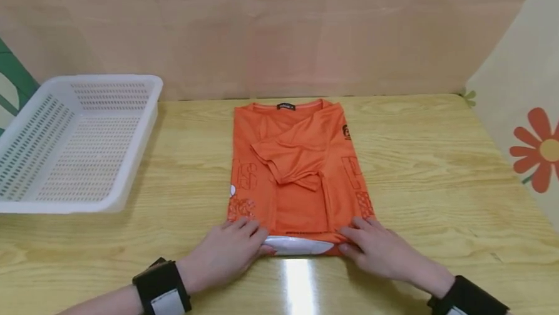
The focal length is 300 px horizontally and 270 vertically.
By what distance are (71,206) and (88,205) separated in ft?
0.087

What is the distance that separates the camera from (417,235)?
0.525 meters

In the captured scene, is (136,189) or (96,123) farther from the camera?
(96,123)

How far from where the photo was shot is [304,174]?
58.6cm

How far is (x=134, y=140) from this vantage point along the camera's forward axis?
20.32 inches

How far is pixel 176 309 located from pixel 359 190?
36.0 cm

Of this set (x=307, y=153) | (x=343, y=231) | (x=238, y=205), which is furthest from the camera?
(x=307, y=153)

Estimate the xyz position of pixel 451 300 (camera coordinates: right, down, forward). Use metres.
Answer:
(0.190, 0.174, 0.365)

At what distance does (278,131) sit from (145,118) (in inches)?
10.87

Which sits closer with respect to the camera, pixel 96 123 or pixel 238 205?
pixel 238 205

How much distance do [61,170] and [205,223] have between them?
0.337m

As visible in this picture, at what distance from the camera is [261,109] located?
2.267ft

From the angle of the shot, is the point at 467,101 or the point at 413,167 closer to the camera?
the point at 413,167

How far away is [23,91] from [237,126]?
1.515 ft

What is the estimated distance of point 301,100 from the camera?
717 millimetres

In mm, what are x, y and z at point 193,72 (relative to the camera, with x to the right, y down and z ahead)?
(-193, -210, 638)

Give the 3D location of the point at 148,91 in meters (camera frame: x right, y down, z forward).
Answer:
(-0.300, -0.166, 0.646)

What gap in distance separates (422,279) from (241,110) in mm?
485

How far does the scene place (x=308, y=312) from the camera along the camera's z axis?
227.6cm

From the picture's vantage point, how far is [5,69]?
544 millimetres

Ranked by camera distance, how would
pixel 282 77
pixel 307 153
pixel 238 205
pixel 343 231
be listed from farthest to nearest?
pixel 282 77
pixel 307 153
pixel 238 205
pixel 343 231

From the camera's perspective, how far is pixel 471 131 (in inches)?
27.00

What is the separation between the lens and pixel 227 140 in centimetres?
65.2
